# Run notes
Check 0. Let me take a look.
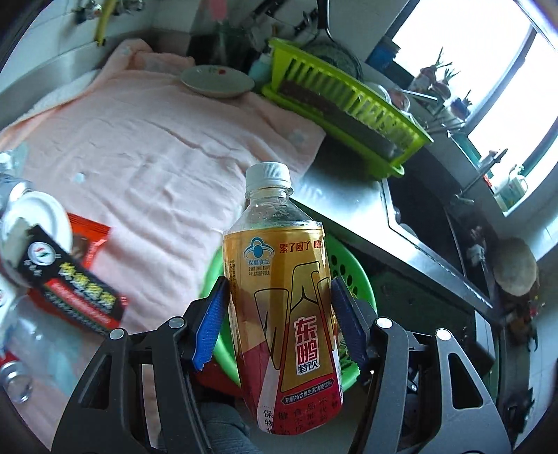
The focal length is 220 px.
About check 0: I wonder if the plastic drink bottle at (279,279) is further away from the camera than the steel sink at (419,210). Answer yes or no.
No

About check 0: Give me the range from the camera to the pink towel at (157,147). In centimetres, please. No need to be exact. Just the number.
26

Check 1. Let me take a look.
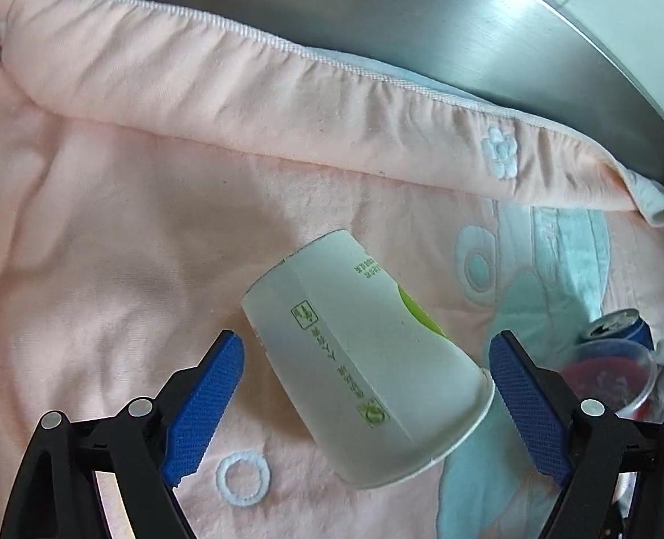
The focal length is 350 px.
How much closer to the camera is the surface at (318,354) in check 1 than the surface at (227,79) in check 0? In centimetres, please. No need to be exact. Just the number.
33

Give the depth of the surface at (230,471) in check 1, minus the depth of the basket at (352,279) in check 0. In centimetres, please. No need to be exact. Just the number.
-22

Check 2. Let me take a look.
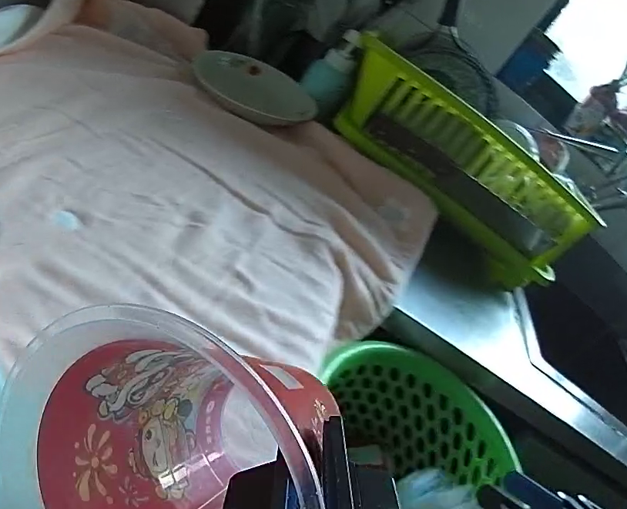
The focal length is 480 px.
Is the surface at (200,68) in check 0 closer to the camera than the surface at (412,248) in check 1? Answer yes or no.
No

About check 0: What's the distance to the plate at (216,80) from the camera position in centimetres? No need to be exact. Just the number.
43

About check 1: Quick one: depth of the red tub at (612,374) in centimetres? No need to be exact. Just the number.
17

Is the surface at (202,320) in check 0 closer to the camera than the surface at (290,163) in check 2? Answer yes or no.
Yes

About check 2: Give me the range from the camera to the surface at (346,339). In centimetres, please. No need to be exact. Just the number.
44

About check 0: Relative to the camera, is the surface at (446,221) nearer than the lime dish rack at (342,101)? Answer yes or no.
No

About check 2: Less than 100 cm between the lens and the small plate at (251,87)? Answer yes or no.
Yes

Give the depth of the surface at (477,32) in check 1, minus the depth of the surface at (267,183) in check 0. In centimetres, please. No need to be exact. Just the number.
5

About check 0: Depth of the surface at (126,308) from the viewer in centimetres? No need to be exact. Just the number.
15

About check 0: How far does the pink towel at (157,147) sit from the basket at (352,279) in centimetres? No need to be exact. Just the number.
38

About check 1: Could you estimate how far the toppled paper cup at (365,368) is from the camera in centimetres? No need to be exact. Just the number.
11

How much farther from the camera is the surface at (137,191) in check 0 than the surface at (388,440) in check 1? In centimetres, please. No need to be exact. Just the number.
11

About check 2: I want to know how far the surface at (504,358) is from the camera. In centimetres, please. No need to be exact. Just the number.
52

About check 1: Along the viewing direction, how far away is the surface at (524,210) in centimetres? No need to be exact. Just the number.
24

